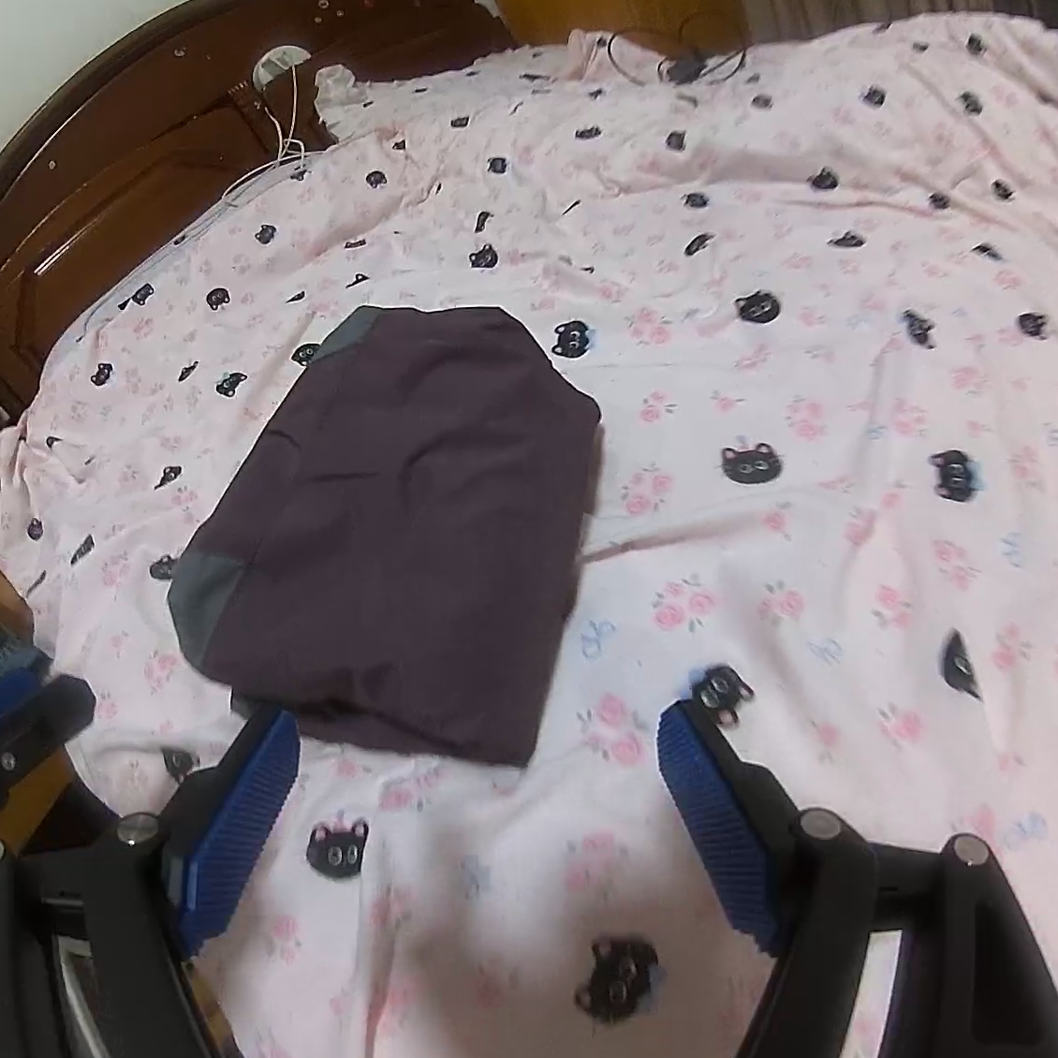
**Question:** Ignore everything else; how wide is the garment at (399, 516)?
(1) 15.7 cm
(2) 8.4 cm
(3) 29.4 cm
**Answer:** (1)

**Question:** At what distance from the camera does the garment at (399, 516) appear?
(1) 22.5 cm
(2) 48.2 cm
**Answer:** (1)

